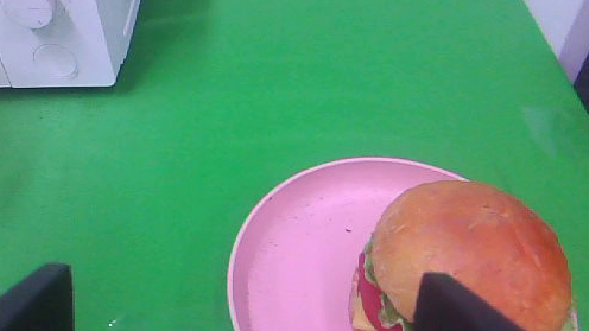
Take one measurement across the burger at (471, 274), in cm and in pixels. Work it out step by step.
Physical span ≈ 12.6 cm
Edges: (349, 311), (561, 248)
Apparent span = √((561 − 349)² + (311 − 248)²) = 221 px
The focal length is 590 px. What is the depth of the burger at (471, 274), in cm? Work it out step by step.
Depth = focal length × physical span / apparent span = 590 × 12.6 / 221 = 33.6 cm
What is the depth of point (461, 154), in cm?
48.2
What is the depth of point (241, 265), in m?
0.399
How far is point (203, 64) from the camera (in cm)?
56.0
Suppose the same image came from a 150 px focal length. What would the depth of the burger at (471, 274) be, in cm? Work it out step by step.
Depth = focal length × physical span / apparent span = 150 × 12.6 / 221 = 8.6 cm
